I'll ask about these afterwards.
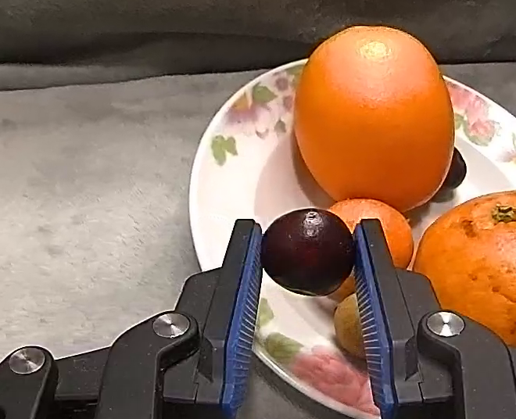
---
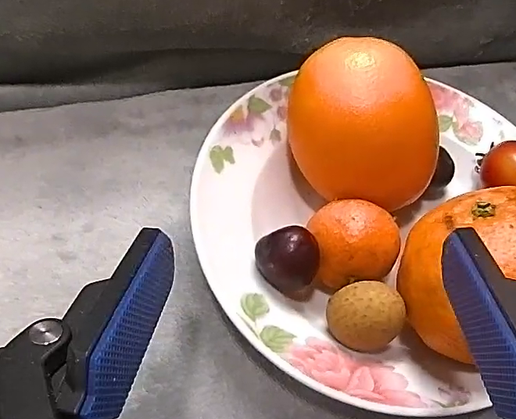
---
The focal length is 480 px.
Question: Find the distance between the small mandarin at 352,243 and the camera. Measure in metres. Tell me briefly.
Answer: It's about 0.173 m away.

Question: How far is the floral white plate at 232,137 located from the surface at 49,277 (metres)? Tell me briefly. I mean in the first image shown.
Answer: Roughly 0.090 m.

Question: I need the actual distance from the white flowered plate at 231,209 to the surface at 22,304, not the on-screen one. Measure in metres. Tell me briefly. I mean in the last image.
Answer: The distance is about 0.094 m.

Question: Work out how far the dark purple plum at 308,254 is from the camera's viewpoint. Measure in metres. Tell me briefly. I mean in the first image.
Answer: 0.114 m from the camera.

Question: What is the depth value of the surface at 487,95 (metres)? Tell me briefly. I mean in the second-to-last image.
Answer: Roughly 0.283 m from the viewpoint.

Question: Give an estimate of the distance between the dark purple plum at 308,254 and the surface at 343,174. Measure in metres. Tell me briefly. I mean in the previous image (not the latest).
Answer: They're about 0.068 m apart.

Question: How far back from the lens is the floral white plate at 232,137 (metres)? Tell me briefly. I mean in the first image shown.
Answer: Approximately 0.188 m.

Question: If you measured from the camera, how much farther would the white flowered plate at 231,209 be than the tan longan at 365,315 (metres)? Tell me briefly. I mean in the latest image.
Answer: Estimated 0.033 m.

